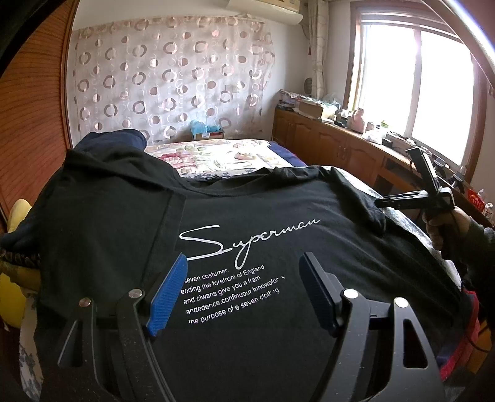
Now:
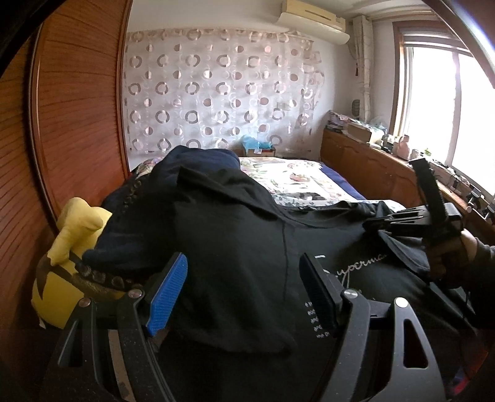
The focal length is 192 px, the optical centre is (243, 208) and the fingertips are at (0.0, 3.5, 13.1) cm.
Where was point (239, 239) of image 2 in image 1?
[97, 212]
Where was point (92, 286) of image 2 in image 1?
[5, 265]
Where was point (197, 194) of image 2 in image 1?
[78, 173]
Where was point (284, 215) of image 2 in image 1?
[183, 186]
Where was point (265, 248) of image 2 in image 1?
[130, 221]
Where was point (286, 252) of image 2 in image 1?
[160, 225]
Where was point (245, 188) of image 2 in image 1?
[131, 162]
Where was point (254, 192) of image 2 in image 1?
[143, 164]
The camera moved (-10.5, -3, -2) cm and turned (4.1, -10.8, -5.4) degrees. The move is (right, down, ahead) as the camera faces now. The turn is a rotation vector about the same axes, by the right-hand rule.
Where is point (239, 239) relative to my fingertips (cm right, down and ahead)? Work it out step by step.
Same point in image 1: (97, 212)
Lens distortion: too large to triangulate
Depth by eye ≈ 18.8 cm
Right of the camera = (x - centre x) × depth / focal length = (239 - 243) × 18.8 / 192 = -0.4 cm
Down from the camera = (y - centre y) × depth / focal length = (239 - 208) × 18.8 / 192 = 3.0 cm
From the fingertips = (right, down, depth) - fingertips = (-0.4, 3.0, 18.8) - (0.0, 3.5, 13.1) = (-0.4, -0.5, 5.7) cm
Would closing now pinch that exact spot? no
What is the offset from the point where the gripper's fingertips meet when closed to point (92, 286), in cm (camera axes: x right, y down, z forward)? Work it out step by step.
Same point in image 1: (5, 265)
Lens distortion: large, but it mostly cancels out here
With the camera's turn undone = (5, 265) rotated by (-4.1, 10.8, 5.4) degrees = (73, 251)
Shift in y = 251 - 286 = -35 px
Pixels from centre = 251 - 208 = 43 px
Depth = (focal length × move down - pixels from centre × move ahead) / shift = (192 × (-3) - 43 × (-2)) / (-35) = (-576 - (-86)) / (-35) = -490 / (-35) = 14.0 cm
Right of the camera ≈ -15.7 cm
Down from the camera ≈ 8.1 cm
From the fingertips = (right, down, depth) - fingertips = (-15.7, 8.1, 14.0) - (0.0, 3.5, 13.1) = (-15.7, 4.6, 0.9) cm
Would closing now pinch that exact spot? no
